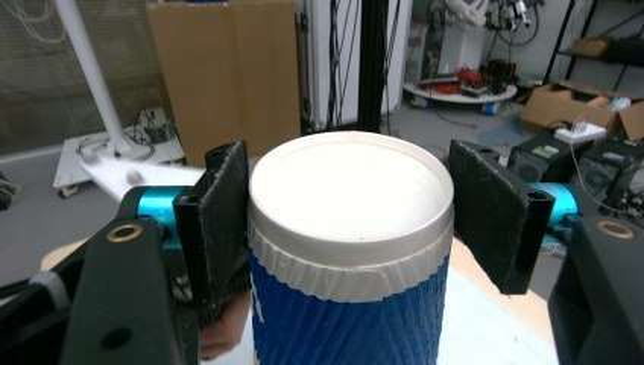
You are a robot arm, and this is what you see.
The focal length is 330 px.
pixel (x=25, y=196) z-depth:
1.7 meters
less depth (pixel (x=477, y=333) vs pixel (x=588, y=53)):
pixel (x=477, y=333)
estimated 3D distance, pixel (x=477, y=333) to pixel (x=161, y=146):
2.1 meters
